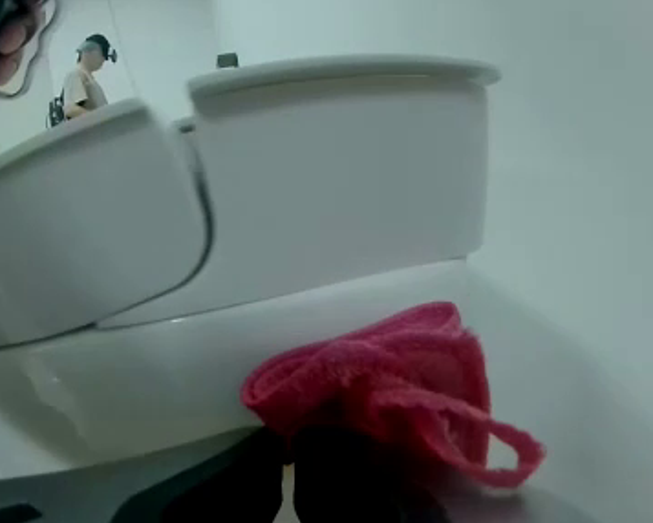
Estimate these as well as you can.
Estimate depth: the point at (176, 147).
6.3 centimeters
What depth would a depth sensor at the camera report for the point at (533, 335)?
22.5 centimeters
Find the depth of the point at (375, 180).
8.5 centimeters
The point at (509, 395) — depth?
24.5 centimeters
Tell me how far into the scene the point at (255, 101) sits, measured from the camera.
6.6 centimeters
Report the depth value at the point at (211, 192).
7.1 centimeters
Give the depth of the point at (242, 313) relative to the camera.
8.6 centimeters
